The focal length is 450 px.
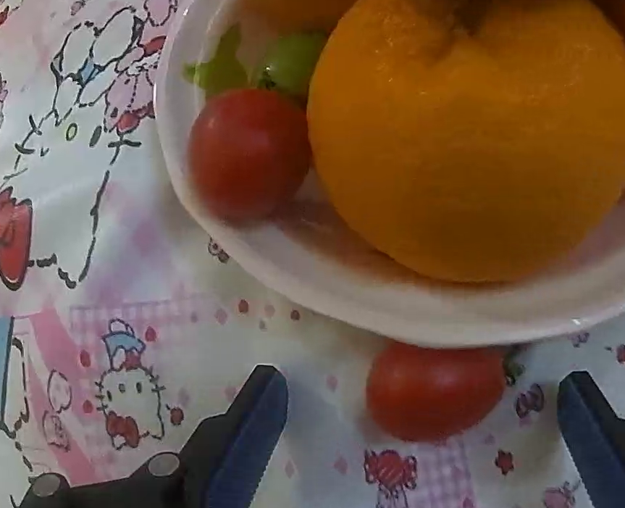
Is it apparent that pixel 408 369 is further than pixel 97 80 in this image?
No

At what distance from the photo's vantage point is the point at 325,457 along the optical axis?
115 mm

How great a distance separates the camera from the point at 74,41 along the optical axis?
18.2 centimetres

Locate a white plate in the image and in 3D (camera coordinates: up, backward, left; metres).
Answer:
(563, 306), at (-0.013, -0.093, -0.059)

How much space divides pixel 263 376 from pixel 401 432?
0.122 feet

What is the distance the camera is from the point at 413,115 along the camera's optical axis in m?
0.07

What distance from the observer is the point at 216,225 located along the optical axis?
4.47 inches

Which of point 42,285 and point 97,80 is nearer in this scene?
point 42,285

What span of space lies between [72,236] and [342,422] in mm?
107

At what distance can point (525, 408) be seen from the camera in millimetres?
110

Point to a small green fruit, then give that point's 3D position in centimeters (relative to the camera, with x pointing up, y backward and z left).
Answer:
[292,60], at (5.6, -12.2, 0.8)

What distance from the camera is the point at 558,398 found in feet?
0.34

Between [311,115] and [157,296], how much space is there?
0.07 m

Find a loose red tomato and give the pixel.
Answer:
(434, 388)

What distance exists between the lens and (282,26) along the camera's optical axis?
0.13 m

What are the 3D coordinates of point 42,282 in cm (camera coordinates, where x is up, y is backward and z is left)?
(-0.9, -13.7, 9.7)

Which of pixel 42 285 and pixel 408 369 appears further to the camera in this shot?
pixel 42 285

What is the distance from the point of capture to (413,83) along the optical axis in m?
0.07

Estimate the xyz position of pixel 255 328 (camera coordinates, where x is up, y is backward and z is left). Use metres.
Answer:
(-0.021, -0.128, 0.017)

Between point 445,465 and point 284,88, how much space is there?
0.376 feet
